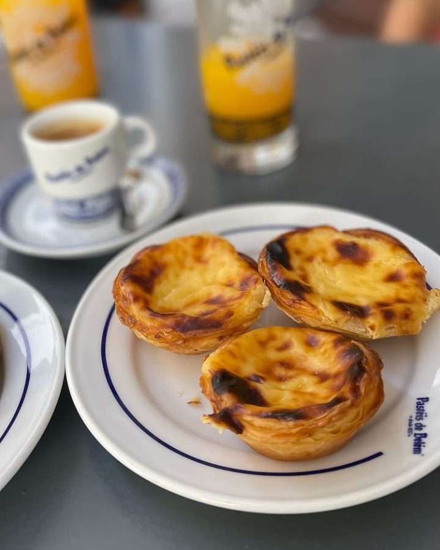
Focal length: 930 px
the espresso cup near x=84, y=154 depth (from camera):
54.2 cm.
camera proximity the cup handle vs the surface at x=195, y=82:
The cup handle.
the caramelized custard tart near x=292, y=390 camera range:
38.8 cm.
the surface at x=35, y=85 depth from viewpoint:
68.0 cm.
